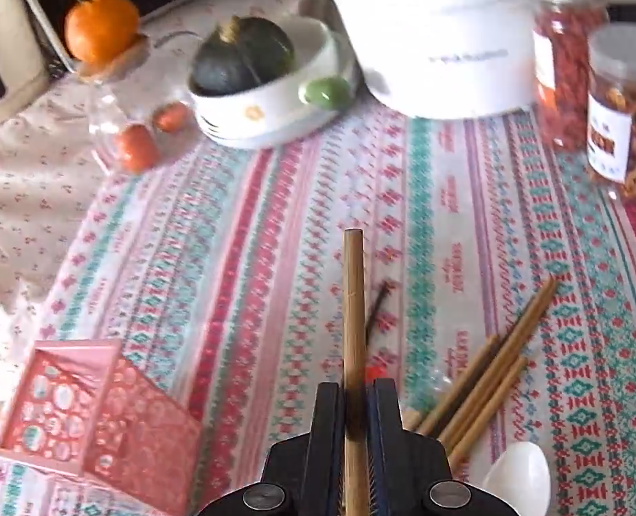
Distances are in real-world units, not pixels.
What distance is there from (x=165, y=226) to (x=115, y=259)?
59mm

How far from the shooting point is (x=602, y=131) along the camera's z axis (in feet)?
0.958

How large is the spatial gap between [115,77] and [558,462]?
0.519m

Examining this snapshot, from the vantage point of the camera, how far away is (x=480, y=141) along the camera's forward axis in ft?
1.348

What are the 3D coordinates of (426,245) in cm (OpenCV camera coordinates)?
(7.8, -0.9, 36.0)

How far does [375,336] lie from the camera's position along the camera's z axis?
325 millimetres

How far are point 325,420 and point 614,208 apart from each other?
317 mm

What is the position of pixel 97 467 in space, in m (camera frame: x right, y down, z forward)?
(-0.110, 0.103, 0.219)

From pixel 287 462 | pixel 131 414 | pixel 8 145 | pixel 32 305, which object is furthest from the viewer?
pixel 32 305

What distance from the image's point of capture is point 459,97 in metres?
0.404

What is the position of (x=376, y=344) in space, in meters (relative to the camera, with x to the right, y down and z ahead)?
(0.037, 0.056, 0.322)

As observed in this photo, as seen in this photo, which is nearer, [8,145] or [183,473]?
[183,473]

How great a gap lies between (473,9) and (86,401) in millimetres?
390

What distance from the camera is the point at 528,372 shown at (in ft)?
0.893

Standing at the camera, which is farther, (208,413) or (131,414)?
(208,413)

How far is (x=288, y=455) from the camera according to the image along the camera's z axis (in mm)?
92

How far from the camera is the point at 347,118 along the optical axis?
49.1 cm

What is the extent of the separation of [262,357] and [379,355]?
82mm

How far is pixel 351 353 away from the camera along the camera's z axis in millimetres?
130

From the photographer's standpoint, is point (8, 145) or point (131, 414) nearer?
point (131, 414)

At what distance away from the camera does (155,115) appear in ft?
1.857

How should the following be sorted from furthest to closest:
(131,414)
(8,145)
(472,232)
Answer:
1. (8,145)
2. (472,232)
3. (131,414)

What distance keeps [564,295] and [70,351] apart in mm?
303
